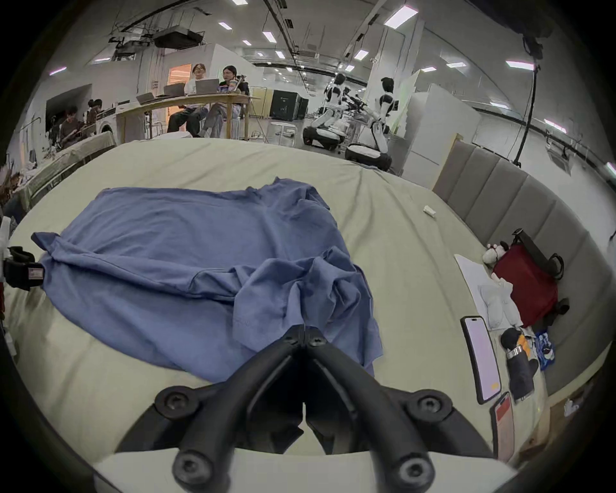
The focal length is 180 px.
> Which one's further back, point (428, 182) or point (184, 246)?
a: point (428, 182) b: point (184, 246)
a
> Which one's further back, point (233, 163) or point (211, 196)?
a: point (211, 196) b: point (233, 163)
b
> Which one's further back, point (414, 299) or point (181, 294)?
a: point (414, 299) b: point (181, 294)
a
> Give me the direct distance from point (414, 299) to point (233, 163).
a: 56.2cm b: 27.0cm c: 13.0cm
a
